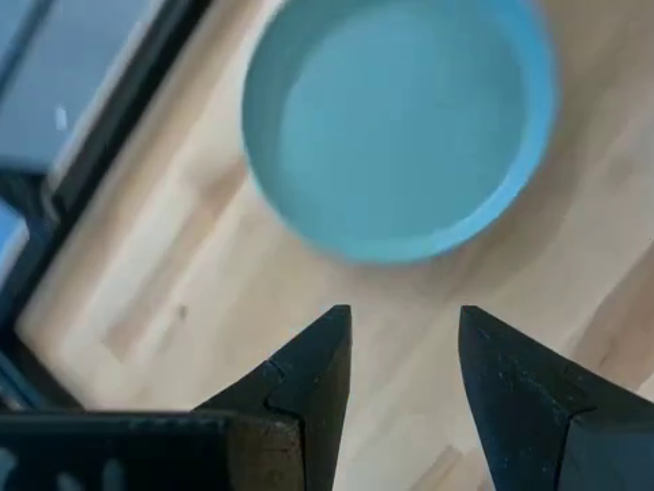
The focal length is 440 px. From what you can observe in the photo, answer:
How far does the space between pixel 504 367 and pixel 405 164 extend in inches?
8.17

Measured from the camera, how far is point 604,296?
0.759ft

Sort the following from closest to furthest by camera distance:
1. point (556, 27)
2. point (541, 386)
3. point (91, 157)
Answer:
point (541, 386) → point (556, 27) → point (91, 157)

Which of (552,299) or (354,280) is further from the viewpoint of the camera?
(354,280)

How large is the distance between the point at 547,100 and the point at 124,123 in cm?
28.7

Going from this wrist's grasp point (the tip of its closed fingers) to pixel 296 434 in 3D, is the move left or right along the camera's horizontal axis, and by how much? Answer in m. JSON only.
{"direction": "left", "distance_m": 0.025}

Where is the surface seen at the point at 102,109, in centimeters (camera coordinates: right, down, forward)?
(-16.1, -9.8, 33.7)

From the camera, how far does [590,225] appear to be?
0.234m

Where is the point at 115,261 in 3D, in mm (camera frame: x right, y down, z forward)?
(-158, 12, 347)

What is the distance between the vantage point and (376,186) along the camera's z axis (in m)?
0.275

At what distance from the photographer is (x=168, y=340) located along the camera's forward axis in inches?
13.01

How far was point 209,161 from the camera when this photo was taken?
319 millimetres

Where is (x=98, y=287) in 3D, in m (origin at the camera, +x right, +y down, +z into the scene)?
(-0.172, 0.032, 0.352)

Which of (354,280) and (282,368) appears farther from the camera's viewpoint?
(354,280)

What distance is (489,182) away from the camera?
249 millimetres

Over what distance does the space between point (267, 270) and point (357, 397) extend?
10.2cm

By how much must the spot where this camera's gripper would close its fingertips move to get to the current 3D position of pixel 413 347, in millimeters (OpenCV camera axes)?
(33, 43, 161)

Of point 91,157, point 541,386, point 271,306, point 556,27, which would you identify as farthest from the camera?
point 91,157

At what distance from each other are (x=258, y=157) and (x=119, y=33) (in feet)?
0.680

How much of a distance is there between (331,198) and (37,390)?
0.900 feet

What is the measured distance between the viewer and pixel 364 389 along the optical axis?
0.917 ft

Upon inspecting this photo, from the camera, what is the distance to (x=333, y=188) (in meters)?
0.284

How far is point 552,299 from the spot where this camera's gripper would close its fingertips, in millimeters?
172

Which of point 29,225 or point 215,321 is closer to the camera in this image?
point 215,321

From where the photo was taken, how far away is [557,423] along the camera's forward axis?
59 millimetres

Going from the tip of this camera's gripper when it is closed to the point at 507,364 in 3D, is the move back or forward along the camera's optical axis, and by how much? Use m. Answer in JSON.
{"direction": "back", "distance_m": 0.034}
